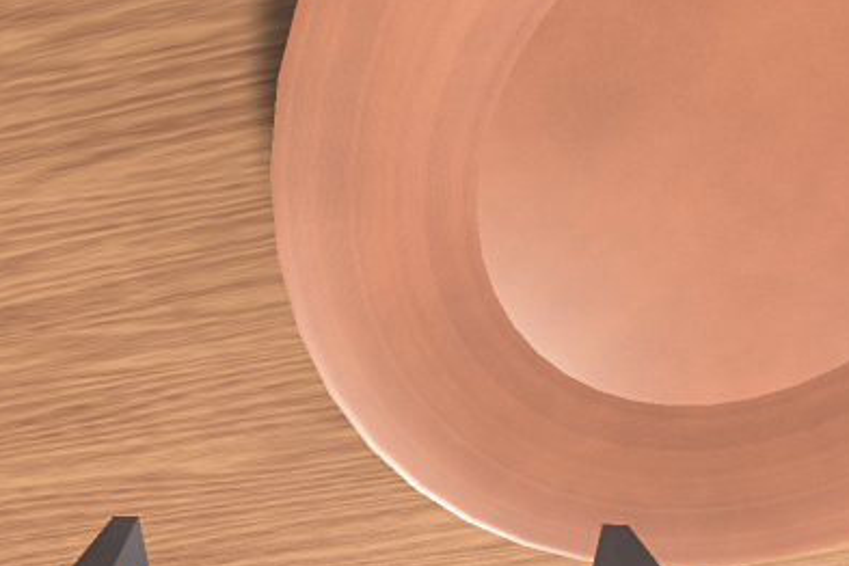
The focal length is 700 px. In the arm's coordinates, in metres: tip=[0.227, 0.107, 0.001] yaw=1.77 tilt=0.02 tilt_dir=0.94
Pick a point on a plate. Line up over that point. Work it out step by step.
Plate: pixel (679, 180)
Where the gripper would land: (367, 287)
Gap right in the picture ~ 0.084 m
Gap up in the picture ~ 0.027 m
Picture right, in the arm's axes = (cos(yaw), sin(yaw)) = (cos(1.77), sin(1.77)) = (-0.198, 0.980)
Picture up, in the arm's axes = (-sin(yaw), cos(yaw)) = (-0.980, -0.198)
Move = gap right * picture right + gap up * picture up = 0.084 * (-0.198, 0.980) + 0.027 * (-0.980, -0.198) = (-0.043, 0.077) m
New position = tip + move = (0.227, 0.107) + (-0.043, 0.077) = (0.184, 0.184) m
Length of the move = sqrt((-0.043)**2 + 0.077**2) = 0.088 m
Lined up already (within 0.02 m)? 0.088 >= 0.02, so no
